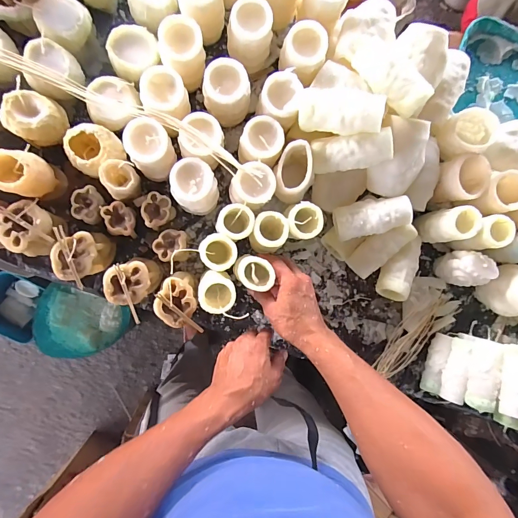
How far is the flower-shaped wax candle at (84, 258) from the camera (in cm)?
51.4
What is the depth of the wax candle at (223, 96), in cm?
50.9
